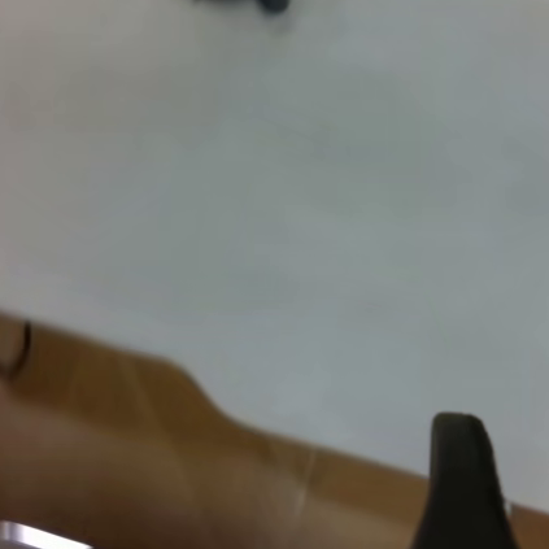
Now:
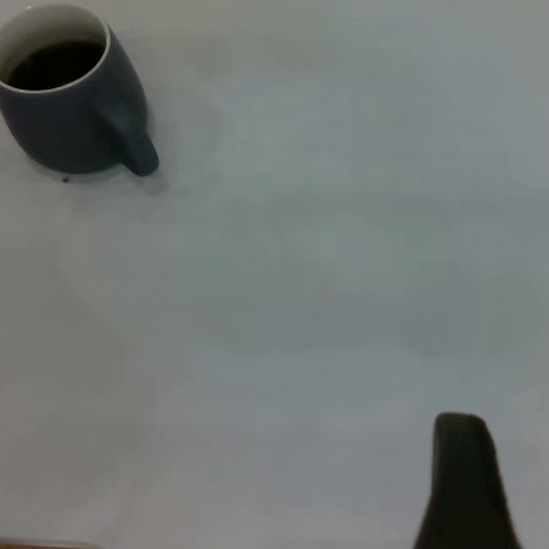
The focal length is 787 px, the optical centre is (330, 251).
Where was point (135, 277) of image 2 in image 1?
[248, 113]
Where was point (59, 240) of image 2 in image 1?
[181, 61]
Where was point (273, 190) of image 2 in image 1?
[397, 51]
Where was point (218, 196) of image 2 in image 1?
[341, 47]
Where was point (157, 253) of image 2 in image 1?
[272, 94]
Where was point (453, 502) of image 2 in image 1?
on the gripper
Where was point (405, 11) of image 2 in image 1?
out of view
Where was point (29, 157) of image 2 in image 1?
out of view
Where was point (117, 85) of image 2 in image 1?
out of view
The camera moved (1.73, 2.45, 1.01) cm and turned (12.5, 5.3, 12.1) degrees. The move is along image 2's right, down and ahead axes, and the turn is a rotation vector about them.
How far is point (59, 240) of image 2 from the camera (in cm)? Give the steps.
Match in image 1: (181, 61)
Lens distortion: small
With the camera's turn undone = (181, 61) rotated by (-12.5, -5.3, -12.1) degrees = (90, 276)
Parallax in y = 276 - 240 = 36 px
Pixels from centre = 276 - 251 = 25 px
Depth = (focal length * move down - pixels from centre * move ahead) / parallax = (787 * 2.45 - 25 * 1.01) / 36 = (1928.15 - 25.25) / 36 = 1902.9 / 36 = 52.9 cm
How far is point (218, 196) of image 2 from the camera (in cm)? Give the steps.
Match in image 1: (341, 47)
Lens distortion: small
With the camera's turn undone = (341, 47) rotated by (-12.5, -5.3, -12.1) degrees = (245, 231)
Parallax in y = 231 - 196 = 35 px
Pixels from centre = 231 - 251 = -20 px
Depth = (focal length * move down - pixels from centre * move ahead) / parallax = (787 * 2.45 - (-20) * 1.01) / 35 = (1928.15 - (-20.2)) / 35 = 1948.35 / 35 = 55.7 cm
